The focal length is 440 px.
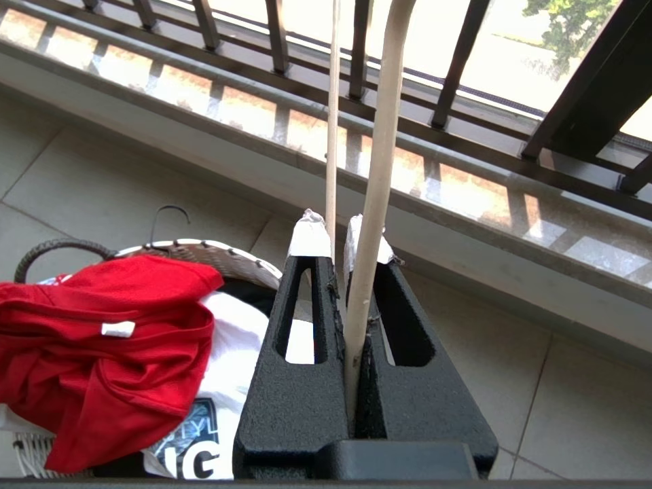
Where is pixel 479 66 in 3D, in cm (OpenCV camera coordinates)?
(20.4, -23.9, 60.7)

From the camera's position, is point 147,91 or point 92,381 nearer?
point 92,381

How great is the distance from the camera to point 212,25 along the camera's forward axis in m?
0.652

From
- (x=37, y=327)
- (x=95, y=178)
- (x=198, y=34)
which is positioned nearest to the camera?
(x=37, y=327)

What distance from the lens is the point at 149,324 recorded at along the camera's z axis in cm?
45.8

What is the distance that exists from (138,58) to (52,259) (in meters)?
0.464

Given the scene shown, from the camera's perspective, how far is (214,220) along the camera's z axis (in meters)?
0.932

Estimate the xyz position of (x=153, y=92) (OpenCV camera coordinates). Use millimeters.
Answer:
(-289, -254, 725)

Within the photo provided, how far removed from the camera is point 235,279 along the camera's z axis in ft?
1.857

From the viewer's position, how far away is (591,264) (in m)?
0.582

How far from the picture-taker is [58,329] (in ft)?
1.327

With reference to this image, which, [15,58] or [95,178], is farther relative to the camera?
[95,178]

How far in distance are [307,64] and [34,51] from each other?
1.700 feet

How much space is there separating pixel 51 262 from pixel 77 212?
12.1cm

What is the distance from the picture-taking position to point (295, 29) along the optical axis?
25.75 inches

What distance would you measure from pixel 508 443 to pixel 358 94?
0.615m

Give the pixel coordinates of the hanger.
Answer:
(379,136)

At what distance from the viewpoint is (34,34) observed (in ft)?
2.590
